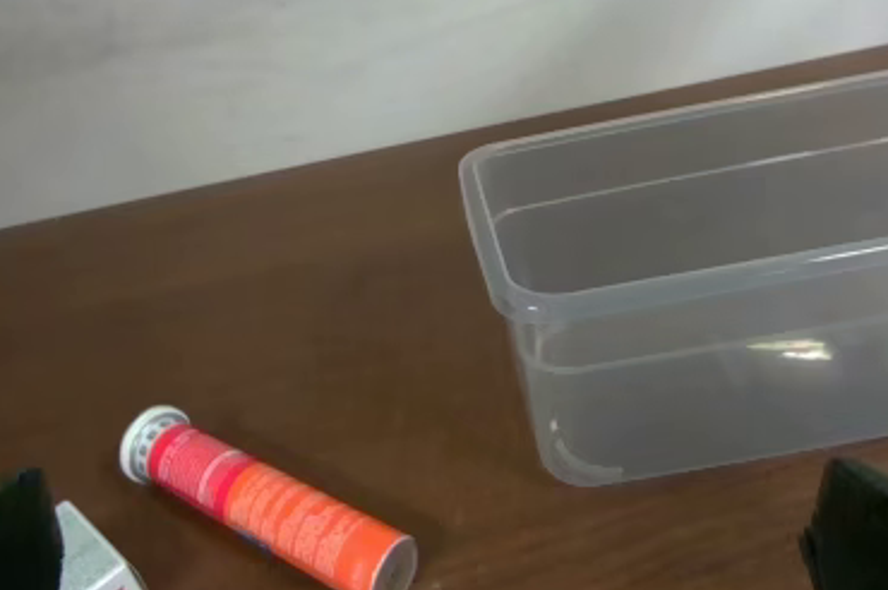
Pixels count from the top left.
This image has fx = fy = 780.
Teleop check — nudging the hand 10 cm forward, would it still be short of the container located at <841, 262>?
yes
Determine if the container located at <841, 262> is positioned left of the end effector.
no
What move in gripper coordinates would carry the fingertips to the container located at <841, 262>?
12.7 cm to the right / 4.6 cm down / 14.7 cm forward
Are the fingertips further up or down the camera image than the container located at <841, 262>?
down
